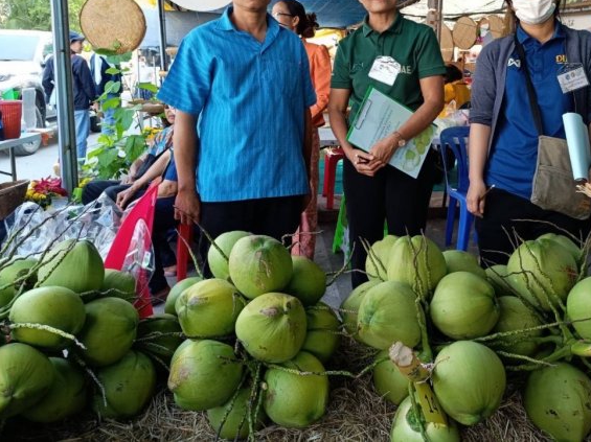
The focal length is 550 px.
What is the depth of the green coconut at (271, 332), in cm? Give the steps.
Endpoints: (235, 327), (307, 327)
Physical span: about 11.7 cm
Span in pixels = 307 - 235 = 72 px
Depth = focal length * physical span / span in pixels = 550 * 11.7 / 72 = 89.4 cm
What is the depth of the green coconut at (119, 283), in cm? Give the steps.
Endpoints: (102, 284), (136, 284)
Physical span: about 6.8 cm
Span in pixels = 136 - 102 = 34 px
Depth = focal length * physical span / span in pixels = 550 * 6.8 / 34 = 110.0 cm
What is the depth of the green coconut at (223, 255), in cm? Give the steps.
Endpoints: (237, 230), (214, 277)
Physical span: about 10.4 cm
Span in pixels = sqrt((237 - 214)^2 + (277 - 230)^2) = 52 px
Depth = focal length * physical span / span in pixels = 550 * 10.4 / 52 = 110.0 cm
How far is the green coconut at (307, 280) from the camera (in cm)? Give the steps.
Endpoints: (306, 257), (306, 306)
Physical span: about 9.2 cm
Span in pixels = 306 - 257 = 49 px
Depth = focal length * physical span / span in pixels = 550 * 9.2 / 49 = 103.3 cm
